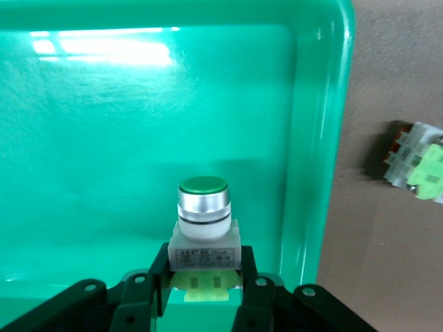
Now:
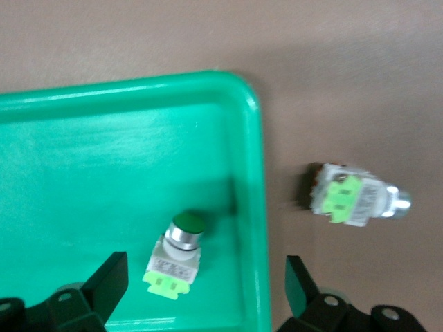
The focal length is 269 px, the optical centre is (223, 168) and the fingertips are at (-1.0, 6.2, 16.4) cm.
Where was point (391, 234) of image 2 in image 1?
out of view
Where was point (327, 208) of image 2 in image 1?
[415, 179]
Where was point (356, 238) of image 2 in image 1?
[437, 221]
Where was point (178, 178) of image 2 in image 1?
[220, 125]
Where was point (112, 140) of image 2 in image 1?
[137, 67]
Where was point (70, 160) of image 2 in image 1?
[82, 90]
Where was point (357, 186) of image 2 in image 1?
out of view
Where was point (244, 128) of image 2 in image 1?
[327, 59]
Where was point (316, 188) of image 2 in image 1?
[398, 153]
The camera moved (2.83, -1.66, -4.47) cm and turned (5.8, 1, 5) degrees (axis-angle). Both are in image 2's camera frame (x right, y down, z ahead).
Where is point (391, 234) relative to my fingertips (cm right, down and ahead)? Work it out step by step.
In image 1: out of view, so can't triangulate
Depth: about 22.6 cm
Right of the camera: about 14.3 cm
Down from the camera: about 5.6 cm
Offset = (right, down, depth) - fingertips = (14.3, 5.6, 22.6) - (-1.0, 6.2, 16.4) = (15.3, -0.6, 6.2) cm
If I closed now, would that point be between the fingertips? no
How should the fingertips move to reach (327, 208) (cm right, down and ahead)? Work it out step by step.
In image 1: (415, 179)
Lens distortion: small
Corrected for the turn = (415, 179) rotated by (-5.8, -1, -5) degrees = (411, 190)
Shift in x = 411 - 327 = 84 px
Pixels from centre = 411 - 223 = 188 px
Depth = (focal length * move right - pixels from centre * move ahead) / shift = (269 * 2.83 - 188 * (-4.47)) / 84 = (761.27 - (-840.36)) / 84 = 1601.63 / 84 = 19.1 cm
Right of the camera = (x - centre x) * depth / focal length = (327 - 223) * 19.1 / 269 = 7.4 cm
Down from the camera = (y - centre y) * depth / focal length = (208 - 168) * 19.1 / 269 = 2.8 cm
Offset = (right, down, depth) - fingertips = (7.4, 2.8, 19.1) - (-1.0, 6.2, 16.4) = (8.4, -3.4, 2.7) cm
If I closed now, would that point be between the fingertips? no
